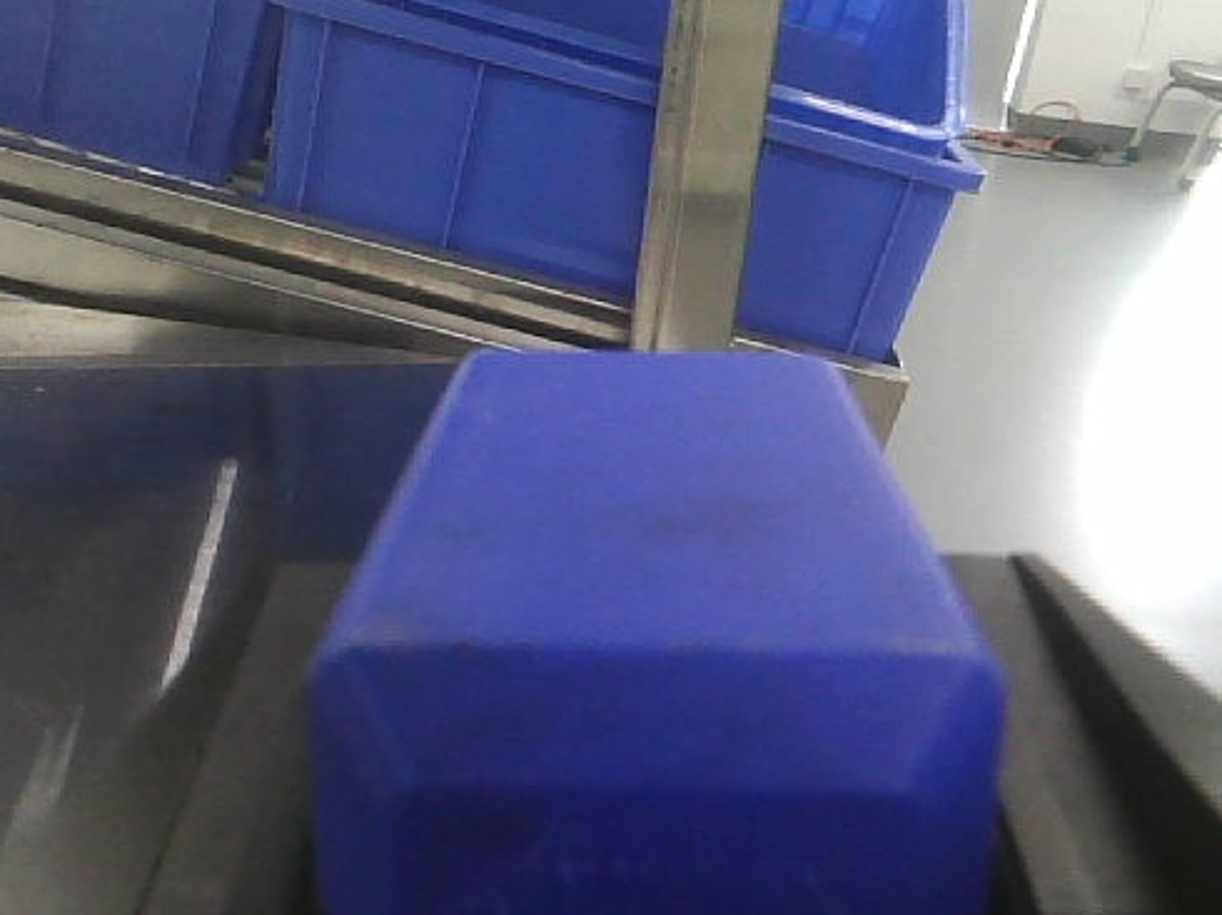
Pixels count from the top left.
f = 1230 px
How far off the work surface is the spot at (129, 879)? Its height is 25.9cm.
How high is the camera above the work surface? It's 32.0cm up.
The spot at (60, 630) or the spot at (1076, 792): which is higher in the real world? It's the spot at (1076, 792).
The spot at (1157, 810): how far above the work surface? Its height is 26.6cm.
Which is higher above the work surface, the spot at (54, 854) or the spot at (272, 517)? The spot at (54, 854) is higher.
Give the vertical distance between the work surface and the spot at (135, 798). It's 25.6cm up.
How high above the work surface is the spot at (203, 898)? Its height is 26.0cm.
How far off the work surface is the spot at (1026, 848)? It's 26.4cm up.
